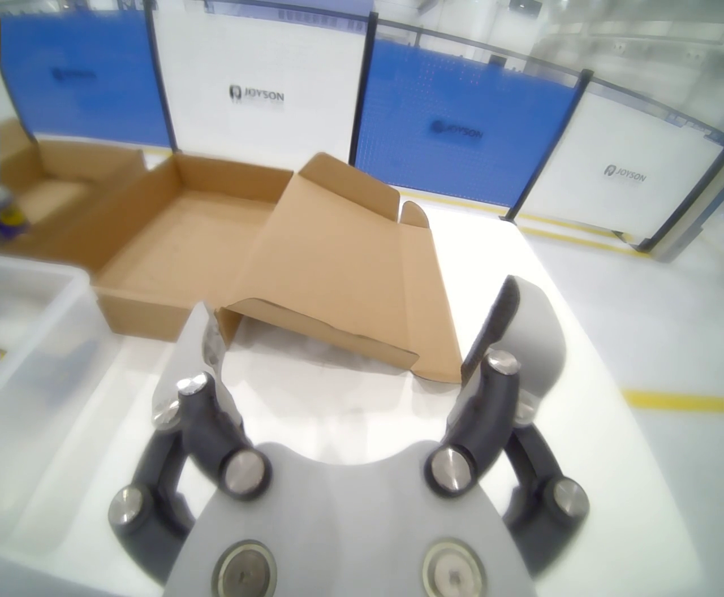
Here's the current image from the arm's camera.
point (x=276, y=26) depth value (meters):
1.68
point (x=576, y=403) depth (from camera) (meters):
0.31
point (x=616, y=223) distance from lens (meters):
2.55
